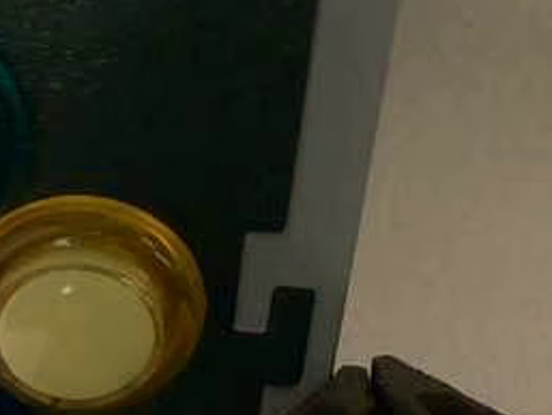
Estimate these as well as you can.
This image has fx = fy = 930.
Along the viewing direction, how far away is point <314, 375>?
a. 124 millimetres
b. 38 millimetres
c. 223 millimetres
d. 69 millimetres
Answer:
a. 124 millimetres
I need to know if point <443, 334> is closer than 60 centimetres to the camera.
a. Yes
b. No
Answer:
a. Yes
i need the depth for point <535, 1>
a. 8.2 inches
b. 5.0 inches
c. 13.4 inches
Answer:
a. 8.2 inches
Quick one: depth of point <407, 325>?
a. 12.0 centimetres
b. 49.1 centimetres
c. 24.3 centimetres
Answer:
c. 24.3 centimetres
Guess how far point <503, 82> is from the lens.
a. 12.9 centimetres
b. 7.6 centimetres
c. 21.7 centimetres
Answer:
c. 21.7 centimetres
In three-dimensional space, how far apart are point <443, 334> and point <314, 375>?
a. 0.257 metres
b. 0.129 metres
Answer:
b. 0.129 metres
